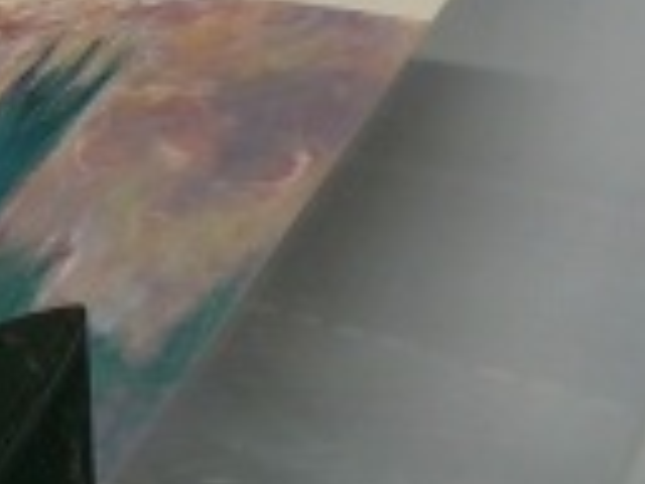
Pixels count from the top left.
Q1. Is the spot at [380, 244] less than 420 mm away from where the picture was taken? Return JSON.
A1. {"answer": true}

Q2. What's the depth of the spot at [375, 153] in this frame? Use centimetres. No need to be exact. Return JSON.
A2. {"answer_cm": 18}

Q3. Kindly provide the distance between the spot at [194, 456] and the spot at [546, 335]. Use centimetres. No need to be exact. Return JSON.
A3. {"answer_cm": 5}

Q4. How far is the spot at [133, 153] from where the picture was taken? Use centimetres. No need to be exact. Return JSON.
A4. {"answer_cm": 15}

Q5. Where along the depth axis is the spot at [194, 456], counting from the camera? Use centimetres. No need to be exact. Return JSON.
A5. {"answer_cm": 16}

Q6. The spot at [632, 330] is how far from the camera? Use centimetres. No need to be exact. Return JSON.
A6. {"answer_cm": 15}

